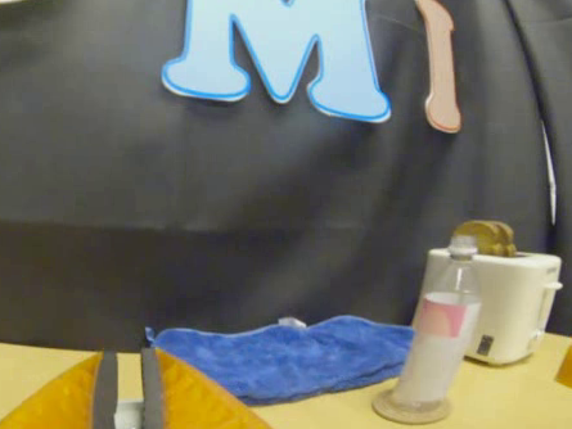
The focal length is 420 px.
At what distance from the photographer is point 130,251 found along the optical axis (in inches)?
19.13

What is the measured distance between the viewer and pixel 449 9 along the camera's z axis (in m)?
0.830

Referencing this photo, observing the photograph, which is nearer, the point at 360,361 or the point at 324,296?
the point at 360,361

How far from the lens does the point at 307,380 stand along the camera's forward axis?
0.446 meters

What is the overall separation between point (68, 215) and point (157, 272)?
14.4 centimetres

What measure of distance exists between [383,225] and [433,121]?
257 millimetres

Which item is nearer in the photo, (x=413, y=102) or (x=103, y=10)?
(x=103, y=10)

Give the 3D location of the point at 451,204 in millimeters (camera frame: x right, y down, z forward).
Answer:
(349, -12, 802)

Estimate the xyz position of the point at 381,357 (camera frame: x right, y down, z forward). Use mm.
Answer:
(141, 210, 512)

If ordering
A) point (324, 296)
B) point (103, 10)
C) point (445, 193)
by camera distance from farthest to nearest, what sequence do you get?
point (445, 193)
point (324, 296)
point (103, 10)

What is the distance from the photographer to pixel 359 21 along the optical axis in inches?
25.99

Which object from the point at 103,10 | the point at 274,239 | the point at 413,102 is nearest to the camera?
the point at 103,10

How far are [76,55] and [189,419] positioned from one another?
503 mm

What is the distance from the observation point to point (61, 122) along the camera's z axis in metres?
0.426

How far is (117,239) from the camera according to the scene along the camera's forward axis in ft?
1.557

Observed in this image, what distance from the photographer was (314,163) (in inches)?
24.30

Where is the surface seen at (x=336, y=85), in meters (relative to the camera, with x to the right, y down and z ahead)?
(0.091, -0.224, 0.626)

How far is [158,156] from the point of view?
49.4cm

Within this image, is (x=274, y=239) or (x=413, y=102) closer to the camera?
(x=274, y=239)

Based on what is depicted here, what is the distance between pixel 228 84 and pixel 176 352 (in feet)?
1.329

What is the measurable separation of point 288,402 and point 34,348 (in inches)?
13.07

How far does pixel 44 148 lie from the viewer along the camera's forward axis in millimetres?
417

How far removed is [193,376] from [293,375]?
0.368m
